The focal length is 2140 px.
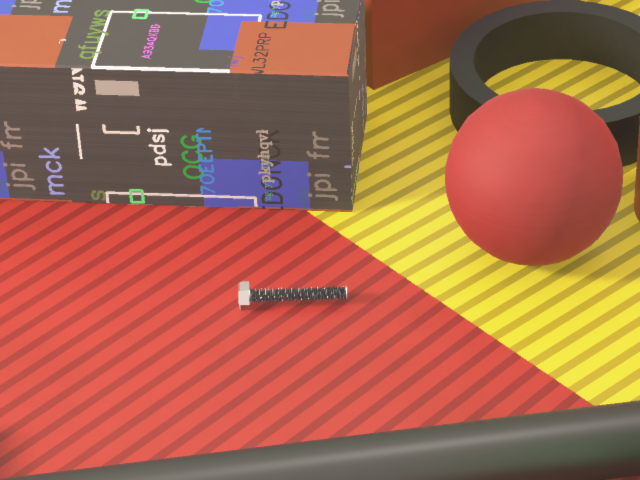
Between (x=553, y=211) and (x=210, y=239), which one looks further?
(x=210, y=239)

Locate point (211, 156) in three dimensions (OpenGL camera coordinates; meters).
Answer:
(-0.042, 0.033, -0.836)

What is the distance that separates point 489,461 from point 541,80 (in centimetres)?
26.0

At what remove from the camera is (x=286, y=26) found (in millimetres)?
834

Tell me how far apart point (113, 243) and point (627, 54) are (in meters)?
0.239

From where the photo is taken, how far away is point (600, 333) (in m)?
0.783

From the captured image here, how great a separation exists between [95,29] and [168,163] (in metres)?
0.060

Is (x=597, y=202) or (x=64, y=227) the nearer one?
(x=597, y=202)

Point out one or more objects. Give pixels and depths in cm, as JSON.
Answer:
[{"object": "bolt", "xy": [287, 294], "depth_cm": 79.8}]

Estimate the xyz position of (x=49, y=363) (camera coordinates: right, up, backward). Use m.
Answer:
(-0.099, -0.045, -0.780)

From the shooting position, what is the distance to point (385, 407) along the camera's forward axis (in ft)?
2.476

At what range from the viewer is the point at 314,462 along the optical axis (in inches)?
27.47

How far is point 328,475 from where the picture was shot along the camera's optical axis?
2.285 feet

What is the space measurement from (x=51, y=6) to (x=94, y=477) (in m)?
0.234

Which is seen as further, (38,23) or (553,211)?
(38,23)

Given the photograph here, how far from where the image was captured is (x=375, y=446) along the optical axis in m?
0.702

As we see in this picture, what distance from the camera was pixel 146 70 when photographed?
32.05 inches

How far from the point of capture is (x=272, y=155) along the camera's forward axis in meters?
0.832
